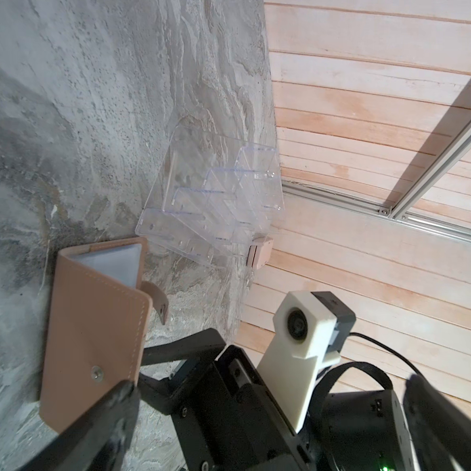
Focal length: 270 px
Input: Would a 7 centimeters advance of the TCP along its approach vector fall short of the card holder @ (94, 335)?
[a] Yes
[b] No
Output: b
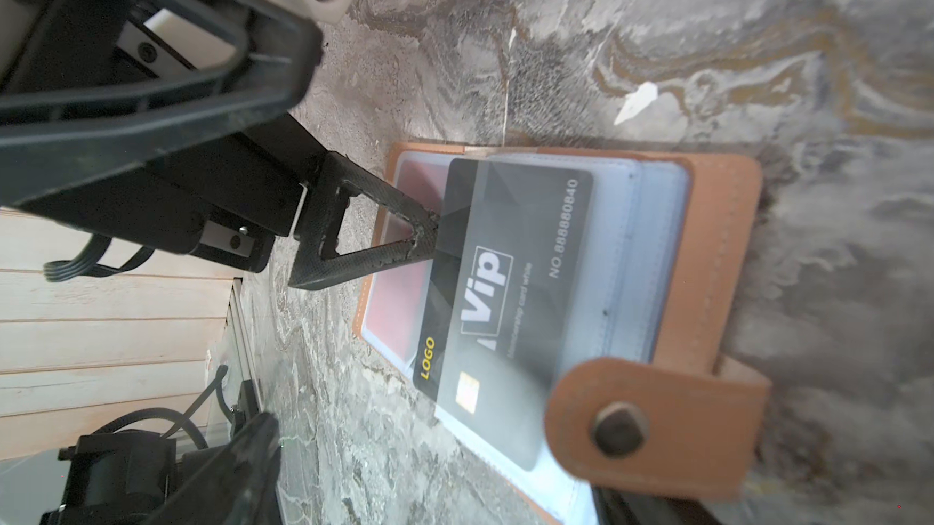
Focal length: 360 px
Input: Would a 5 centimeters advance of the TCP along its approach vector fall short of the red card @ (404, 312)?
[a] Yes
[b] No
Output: a
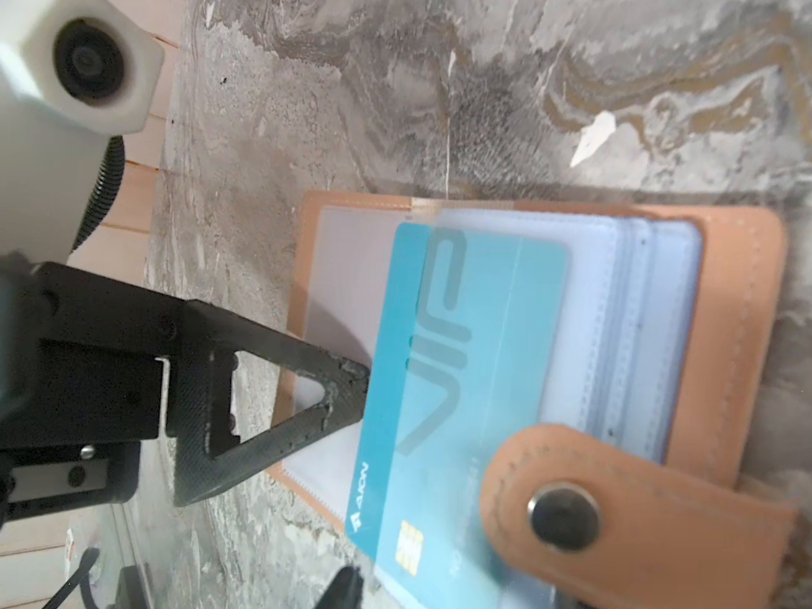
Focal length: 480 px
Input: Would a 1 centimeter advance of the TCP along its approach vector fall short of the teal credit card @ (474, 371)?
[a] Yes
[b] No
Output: a
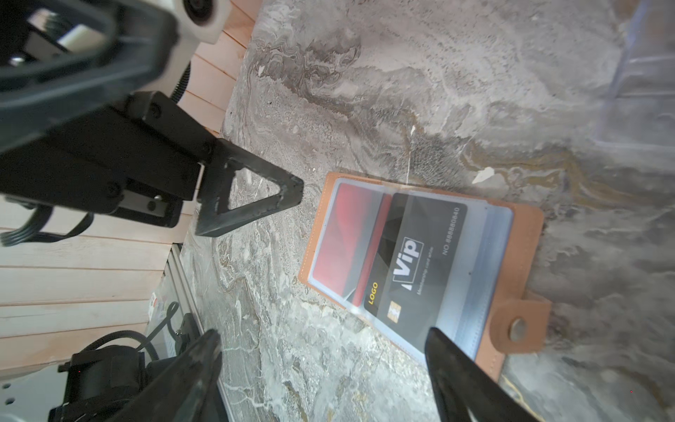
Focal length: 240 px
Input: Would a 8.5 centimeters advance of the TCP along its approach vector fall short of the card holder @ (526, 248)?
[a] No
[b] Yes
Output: a
